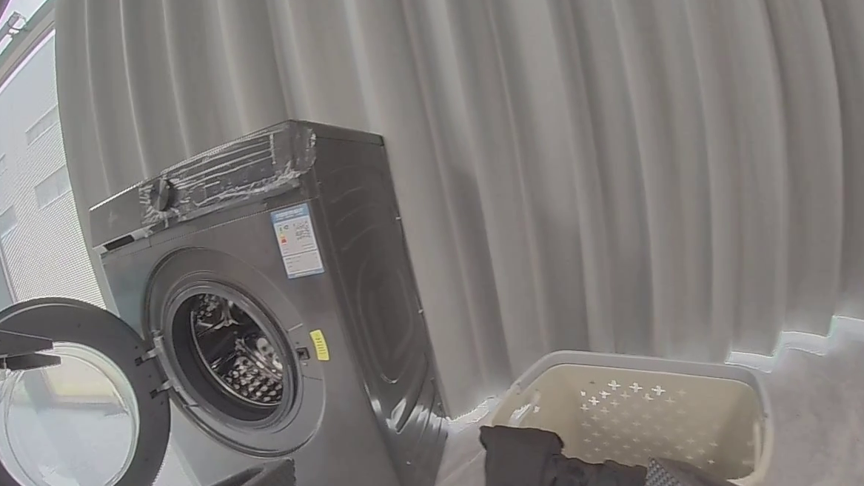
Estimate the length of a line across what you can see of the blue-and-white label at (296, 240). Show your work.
Actual size ≈ 11.1 cm
Edges: (288, 206), (305, 276)
Apparent size = √((305 − 288)² + (276 − 206)²) = 72 px
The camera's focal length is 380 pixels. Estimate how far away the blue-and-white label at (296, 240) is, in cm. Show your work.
Depth = focal length × actual size ÷ apparent size = 380 × 11.1 ÷ 72 = 58.6 cm
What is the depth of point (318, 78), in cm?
91.8
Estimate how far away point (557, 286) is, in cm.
104.4
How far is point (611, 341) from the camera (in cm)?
104.0
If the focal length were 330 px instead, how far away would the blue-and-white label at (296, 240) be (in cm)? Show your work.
Depth = focal length × actual size ÷ apparent size = 330 × 11.1 ÷ 72 = 50.9 cm
